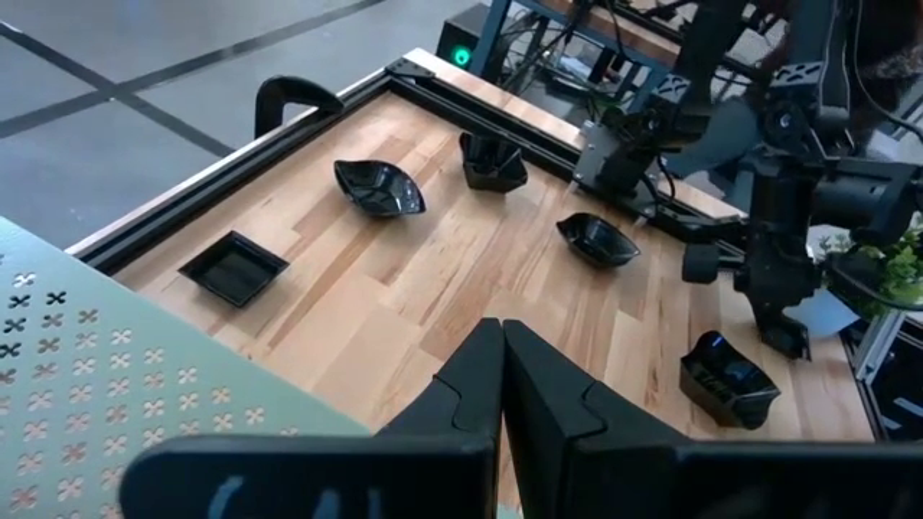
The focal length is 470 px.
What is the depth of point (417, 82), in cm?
71.2
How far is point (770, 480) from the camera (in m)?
0.036
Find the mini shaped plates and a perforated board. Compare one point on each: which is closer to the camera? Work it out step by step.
Mini shaped plates: at (378, 186), depth ~ 51.2 cm
Perforated board: at (87, 389), depth ~ 17.0 cm
Comparison: 17.0 < 51.2
Answer: perforated board
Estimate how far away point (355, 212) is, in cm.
50.0
